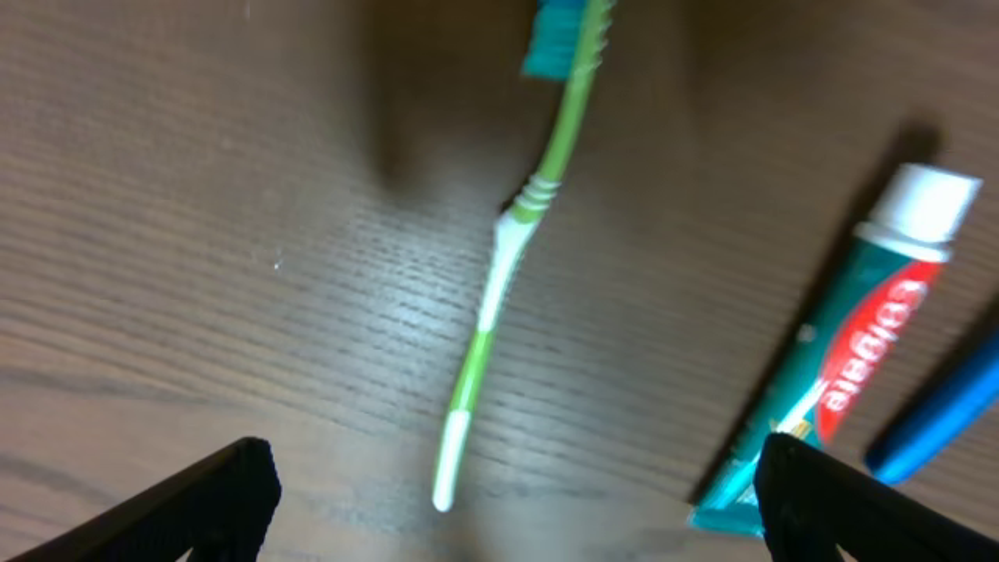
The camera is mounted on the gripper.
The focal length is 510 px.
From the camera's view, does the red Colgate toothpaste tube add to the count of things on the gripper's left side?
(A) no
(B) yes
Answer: A
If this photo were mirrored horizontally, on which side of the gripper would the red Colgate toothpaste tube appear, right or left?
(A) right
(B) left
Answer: B
